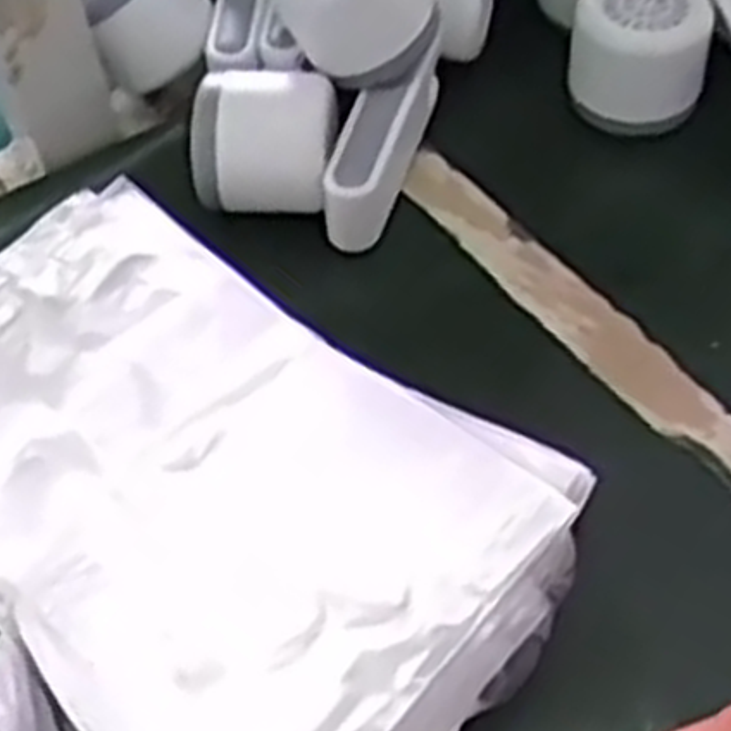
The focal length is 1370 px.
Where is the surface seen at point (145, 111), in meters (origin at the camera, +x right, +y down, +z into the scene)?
(-0.104, -0.120, 0.641)

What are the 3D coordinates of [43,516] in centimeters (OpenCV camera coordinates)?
(-10.3, 4.8, 43.7)

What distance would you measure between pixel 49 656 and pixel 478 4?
35.2 centimetres

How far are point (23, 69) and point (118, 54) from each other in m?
0.068

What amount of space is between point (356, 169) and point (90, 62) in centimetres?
12.6

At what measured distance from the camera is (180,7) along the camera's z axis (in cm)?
60.2

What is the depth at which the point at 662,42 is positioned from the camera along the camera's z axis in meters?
0.572

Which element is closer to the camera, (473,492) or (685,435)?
(473,492)

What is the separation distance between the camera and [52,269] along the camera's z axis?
50.4 cm

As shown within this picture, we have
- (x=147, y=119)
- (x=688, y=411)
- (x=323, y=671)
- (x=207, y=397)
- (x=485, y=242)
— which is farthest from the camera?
(x=147, y=119)

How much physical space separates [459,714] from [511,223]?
234 mm

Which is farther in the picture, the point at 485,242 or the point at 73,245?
the point at 485,242

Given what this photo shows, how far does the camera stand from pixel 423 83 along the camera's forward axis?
588 mm

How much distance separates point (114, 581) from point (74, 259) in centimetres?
14.1

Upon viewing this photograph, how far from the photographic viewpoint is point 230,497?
43.8 cm

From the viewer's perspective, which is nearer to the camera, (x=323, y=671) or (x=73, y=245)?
(x=323, y=671)

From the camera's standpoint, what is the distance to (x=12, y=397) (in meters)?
0.477

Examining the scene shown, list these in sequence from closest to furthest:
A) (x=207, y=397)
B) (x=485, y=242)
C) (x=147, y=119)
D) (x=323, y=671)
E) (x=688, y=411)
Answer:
1. (x=323, y=671)
2. (x=207, y=397)
3. (x=688, y=411)
4. (x=485, y=242)
5. (x=147, y=119)

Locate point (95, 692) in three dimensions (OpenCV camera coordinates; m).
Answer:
(-0.081, 0.097, 0.411)

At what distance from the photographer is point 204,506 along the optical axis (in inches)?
17.15

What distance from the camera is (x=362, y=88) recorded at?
0.582 metres

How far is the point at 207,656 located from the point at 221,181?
0.735 ft

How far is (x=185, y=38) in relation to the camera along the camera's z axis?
60.5cm
